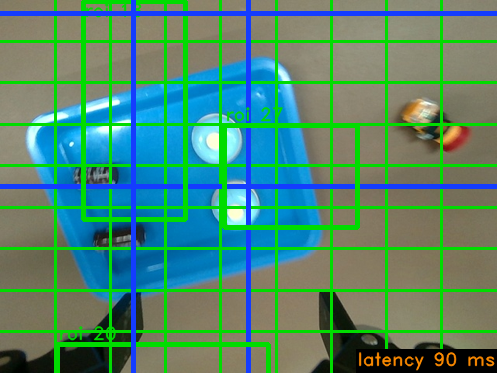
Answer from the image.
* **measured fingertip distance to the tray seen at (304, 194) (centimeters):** 24.8
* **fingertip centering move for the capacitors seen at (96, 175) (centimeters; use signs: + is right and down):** -18.4, -5.0
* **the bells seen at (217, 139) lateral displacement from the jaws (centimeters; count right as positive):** -2.7
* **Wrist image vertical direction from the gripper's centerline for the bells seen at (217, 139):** up
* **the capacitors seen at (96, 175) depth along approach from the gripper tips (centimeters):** 22.8
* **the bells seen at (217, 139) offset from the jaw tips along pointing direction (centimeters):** 20.8
